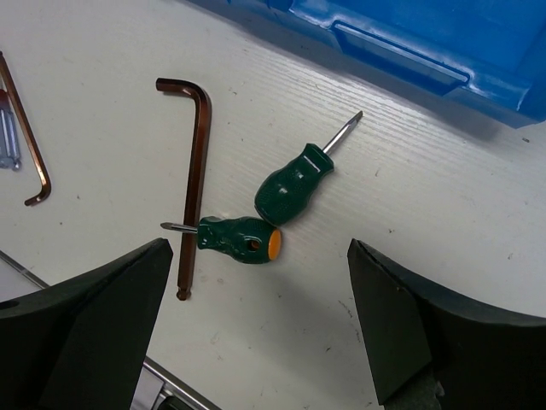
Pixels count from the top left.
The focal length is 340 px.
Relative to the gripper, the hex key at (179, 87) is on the left.
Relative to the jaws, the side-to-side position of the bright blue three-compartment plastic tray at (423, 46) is eight centimetres right.
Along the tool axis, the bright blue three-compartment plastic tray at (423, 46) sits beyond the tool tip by nine centimetres.
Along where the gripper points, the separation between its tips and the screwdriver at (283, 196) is seven centimetres.
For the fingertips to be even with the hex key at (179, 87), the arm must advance fifteen centimetres.
